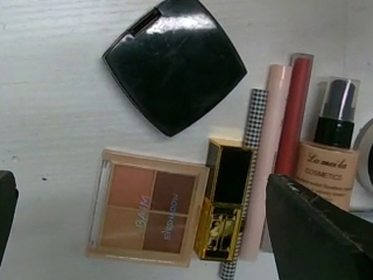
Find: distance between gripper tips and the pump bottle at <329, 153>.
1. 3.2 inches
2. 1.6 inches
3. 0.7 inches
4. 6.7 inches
4
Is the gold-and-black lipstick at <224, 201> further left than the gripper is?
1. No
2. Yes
1
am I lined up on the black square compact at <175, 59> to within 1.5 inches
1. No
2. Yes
1
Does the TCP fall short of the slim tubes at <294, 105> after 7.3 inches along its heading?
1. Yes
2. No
2
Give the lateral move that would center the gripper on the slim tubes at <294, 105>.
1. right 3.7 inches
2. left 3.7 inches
1
